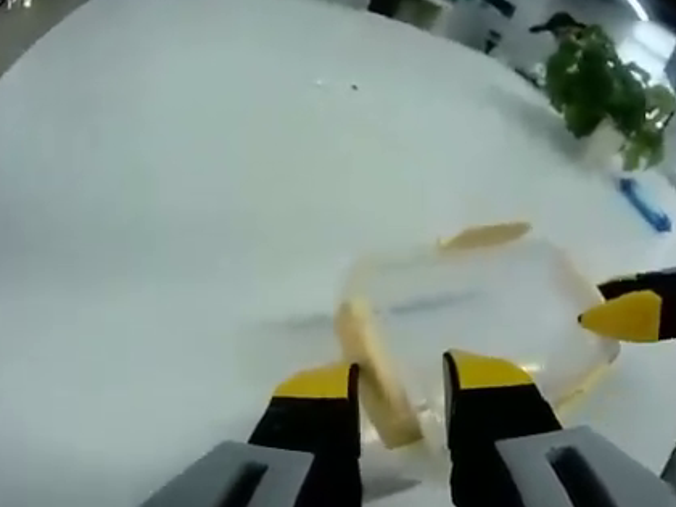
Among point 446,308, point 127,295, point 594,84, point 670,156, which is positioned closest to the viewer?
point 127,295

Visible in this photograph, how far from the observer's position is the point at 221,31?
0.439 m

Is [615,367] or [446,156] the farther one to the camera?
[446,156]

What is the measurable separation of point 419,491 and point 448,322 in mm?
121

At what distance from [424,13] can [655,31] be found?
3612 mm

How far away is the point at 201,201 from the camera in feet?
0.779

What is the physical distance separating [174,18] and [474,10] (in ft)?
10.538

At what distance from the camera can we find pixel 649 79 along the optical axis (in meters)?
0.441

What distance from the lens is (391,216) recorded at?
0.289 metres

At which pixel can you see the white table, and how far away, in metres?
(161,201), 0.226 metres

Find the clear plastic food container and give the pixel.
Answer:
[477, 306]

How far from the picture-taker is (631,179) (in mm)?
612

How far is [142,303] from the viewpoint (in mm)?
179

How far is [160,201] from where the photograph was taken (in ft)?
0.739

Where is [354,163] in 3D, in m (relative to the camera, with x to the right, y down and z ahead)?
(0.015, -0.086, 0.320)

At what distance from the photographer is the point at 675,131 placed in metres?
2.429

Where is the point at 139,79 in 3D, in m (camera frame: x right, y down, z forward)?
(-0.235, -0.179, 0.302)

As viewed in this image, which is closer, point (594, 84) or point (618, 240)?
point (618, 240)

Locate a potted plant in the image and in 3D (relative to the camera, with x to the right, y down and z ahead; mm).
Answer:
(604, 92), at (533, -315, 479)

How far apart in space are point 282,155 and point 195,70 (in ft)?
0.611
